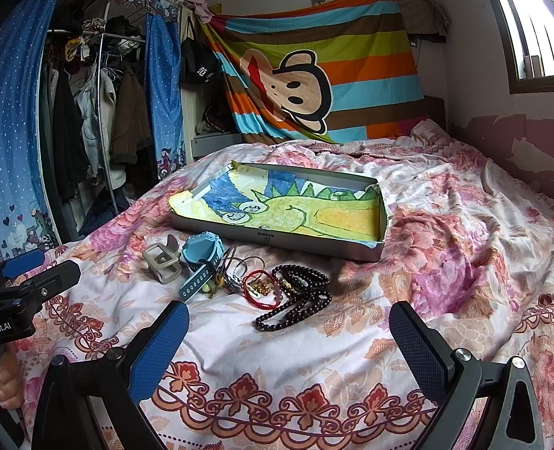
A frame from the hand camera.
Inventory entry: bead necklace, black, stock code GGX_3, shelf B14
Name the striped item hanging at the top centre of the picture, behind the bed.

It is a colourful striped cloth with a cartoon monkey face on it.

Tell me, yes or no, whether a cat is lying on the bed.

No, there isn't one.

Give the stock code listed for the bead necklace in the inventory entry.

The stock code is GGX_3.

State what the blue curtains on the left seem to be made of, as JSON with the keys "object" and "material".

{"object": "blue curtains", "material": "fabric"}

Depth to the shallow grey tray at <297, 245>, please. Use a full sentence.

The camera is separated from the shallow grey tray at <297, 245> by 32.1 cm.

